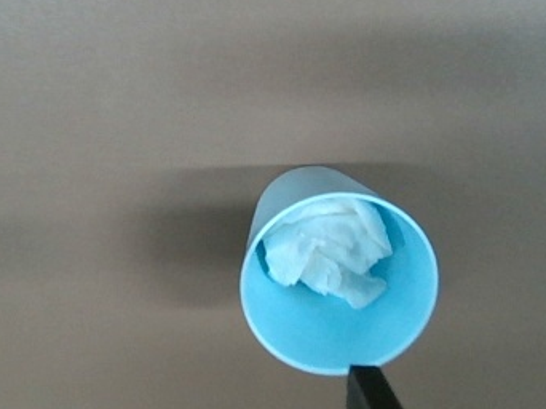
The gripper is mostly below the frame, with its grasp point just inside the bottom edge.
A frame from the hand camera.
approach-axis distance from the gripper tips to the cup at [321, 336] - 0.110 m
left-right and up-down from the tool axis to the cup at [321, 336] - right by 0.062 m, down by 0.024 m
